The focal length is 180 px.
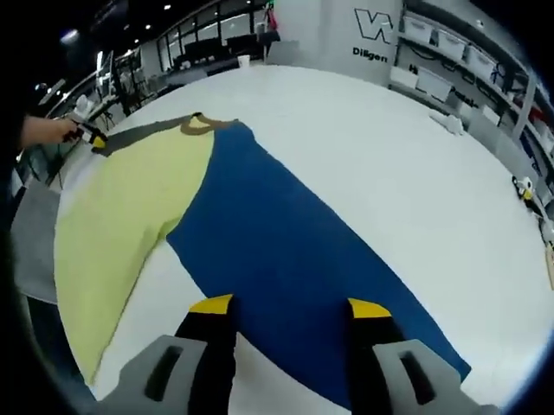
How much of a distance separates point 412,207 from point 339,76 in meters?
0.768

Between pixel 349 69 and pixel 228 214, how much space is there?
8.666 ft

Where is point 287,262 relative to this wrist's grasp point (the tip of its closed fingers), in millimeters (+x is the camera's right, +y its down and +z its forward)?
(-11, -21, 8)

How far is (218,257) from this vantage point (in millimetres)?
136

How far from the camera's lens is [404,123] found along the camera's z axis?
12.86 inches

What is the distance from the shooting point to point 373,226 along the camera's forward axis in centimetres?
15.6

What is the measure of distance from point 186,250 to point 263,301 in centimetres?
7.8

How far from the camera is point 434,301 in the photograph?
10.9 cm

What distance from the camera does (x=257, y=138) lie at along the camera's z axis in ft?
0.791

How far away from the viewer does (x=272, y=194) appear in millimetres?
174

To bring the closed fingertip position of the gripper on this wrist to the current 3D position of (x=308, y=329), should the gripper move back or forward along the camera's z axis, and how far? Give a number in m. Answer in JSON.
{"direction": "back", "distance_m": 0.022}

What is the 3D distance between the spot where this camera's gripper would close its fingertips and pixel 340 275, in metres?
0.031

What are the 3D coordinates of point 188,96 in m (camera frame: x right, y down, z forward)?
(-0.327, -0.398, 0.444)

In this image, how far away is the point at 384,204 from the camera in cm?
17.3

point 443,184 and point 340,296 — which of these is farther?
point 443,184

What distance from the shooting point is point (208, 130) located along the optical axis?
0.828 feet

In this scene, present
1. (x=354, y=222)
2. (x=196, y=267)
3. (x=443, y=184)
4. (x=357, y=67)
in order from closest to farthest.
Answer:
1. (x=196, y=267)
2. (x=354, y=222)
3. (x=443, y=184)
4. (x=357, y=67)

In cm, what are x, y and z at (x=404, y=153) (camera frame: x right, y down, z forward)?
(18.9, -10.1, 23.8)

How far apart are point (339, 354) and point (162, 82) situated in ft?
17.527

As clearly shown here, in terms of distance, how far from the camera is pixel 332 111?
31.7 cm

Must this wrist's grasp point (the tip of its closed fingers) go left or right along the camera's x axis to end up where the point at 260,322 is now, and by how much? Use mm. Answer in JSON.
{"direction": "left", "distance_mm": 29}

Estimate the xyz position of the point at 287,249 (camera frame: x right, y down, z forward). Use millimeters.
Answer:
(1, 26, 142)

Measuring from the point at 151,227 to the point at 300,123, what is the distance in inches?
10.24

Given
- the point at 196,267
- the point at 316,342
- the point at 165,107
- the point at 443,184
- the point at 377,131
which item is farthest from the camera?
the point at 165,107

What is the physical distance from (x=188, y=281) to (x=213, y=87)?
0.630m

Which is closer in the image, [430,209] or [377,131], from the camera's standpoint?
[430,209]

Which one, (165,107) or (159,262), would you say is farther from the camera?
(165,107)
